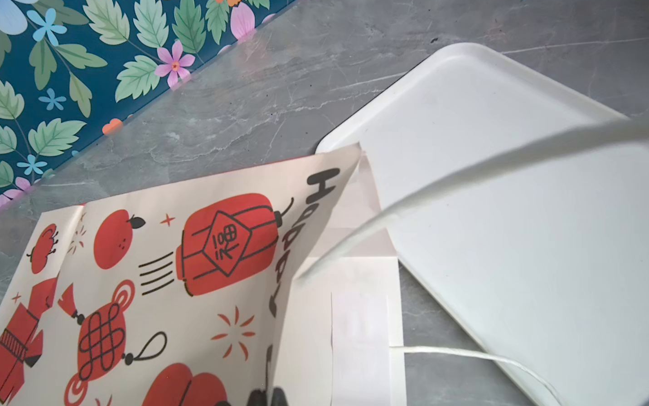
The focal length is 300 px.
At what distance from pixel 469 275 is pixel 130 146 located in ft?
1.390

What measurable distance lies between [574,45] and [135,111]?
534 millimetres

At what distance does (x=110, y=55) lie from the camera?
0.386 meters

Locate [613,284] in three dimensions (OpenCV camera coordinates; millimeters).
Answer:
(205, 57, 257)

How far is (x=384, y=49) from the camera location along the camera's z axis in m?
0.414

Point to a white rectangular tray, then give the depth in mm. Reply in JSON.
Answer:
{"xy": [534, 241], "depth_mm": 277}

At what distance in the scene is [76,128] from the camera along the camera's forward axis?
40.2 cm

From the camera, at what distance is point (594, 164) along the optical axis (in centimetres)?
30.6

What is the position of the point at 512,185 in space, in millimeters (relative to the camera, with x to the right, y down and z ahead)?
(159, -12, 302)

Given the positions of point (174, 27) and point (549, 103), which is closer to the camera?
point (549, 103)

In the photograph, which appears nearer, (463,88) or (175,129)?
(463,88)

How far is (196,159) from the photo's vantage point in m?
0.365

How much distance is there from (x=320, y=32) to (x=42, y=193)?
442 millimetres

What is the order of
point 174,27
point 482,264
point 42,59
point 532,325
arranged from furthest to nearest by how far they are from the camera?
point 174,27, point 42,59, point 482,264, point 532,325

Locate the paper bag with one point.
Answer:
[157,316]

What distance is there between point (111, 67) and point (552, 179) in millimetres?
520

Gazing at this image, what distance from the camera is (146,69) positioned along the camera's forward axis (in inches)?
16.76

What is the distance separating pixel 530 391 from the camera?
225 millimetres

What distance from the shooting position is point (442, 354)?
0.243 meters
